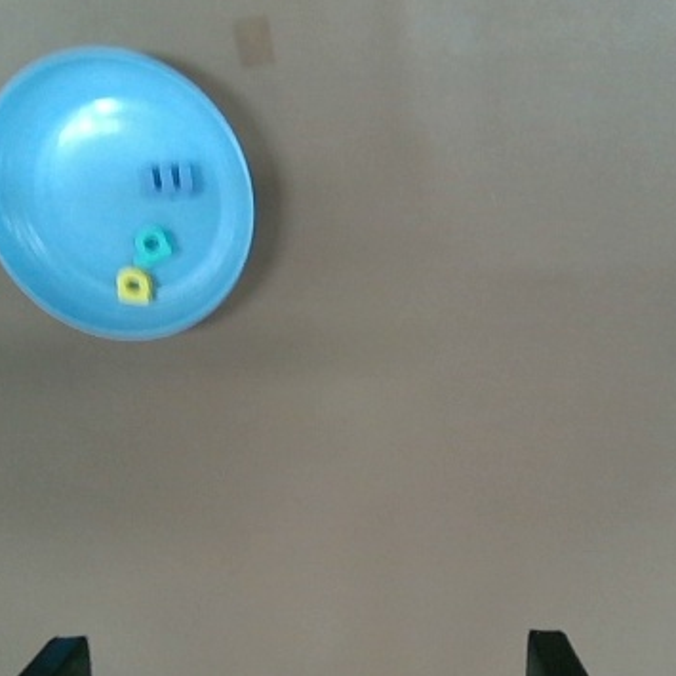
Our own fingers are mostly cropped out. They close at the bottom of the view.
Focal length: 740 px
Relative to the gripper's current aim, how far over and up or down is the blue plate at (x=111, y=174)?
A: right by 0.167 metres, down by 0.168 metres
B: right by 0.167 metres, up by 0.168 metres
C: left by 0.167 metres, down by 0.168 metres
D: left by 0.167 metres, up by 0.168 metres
D
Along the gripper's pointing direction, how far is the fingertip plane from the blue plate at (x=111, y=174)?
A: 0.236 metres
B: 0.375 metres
B
